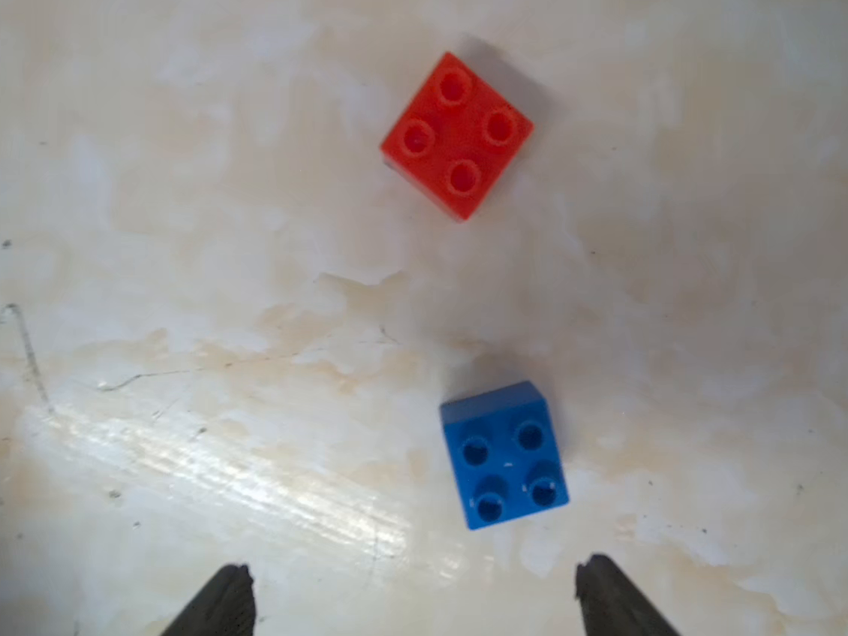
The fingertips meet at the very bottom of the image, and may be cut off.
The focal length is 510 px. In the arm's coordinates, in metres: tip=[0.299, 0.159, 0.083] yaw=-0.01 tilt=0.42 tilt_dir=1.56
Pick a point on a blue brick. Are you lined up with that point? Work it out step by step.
Blue brick: pixel (503, 455)
Spot straight below the gripper: (420, 458)
Offset right in the image ≈ 0.025 m
Offset up in the image ≈ 0.007 m
Image right, in the arm's axes = (cos(yaw), sin(yaw)) = (cos(-0.01), sin(-0.01)) = (1.000, -0.010)
Image up, in the arm's axes = (-sin(yaw), cos(yaw)) = (0.010, 1.000)
Move = offset right × image right + offset up × image up = 0.025 × (1.000, -0.010) + 0.007 × (0.010, 1.000) = (0.025, 0.007) m
Goal = tip + move = (0.299, 0.159) + (0.025, 0.007) = (0.324, 0.166) m
Length of the move = √(0.025² + 0.007²) = 0.026 m
Lined up (within 0.02 m)? 0.026 ≥ 0.02, so no
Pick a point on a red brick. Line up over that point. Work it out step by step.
Red brick: pixel (458, 134)
Spot straight below the gripper: (420, 458)
Offset right in the image ≈ 0.010 m
Offset up in the image ≈ 0.095 m
Image right, in the arm's axes = (cos(yaw), sin(yaw)) = (cos(-0.01), sin(-0.01)) = (1.000, -0.010)
Image up, in the arm's axes = (-sin(yaw), cos(yaw)) = (0.010, 1.000)
Move = offset right × image right + offset up × image up = 0.010 × (1.000, -0.010) + 0.095 × (0.010, 1.000) = (0.011, 0.095) m
Goal = tip + move = (0.299, 0.159) + (0.011, 0.095) = (0.310, 0.254) m
Length of the move = √(0.011² + 0.095²) = 0.096 m
Lined up before moving (within 0.02 m)? 0.096 ≥ 0.02, so no
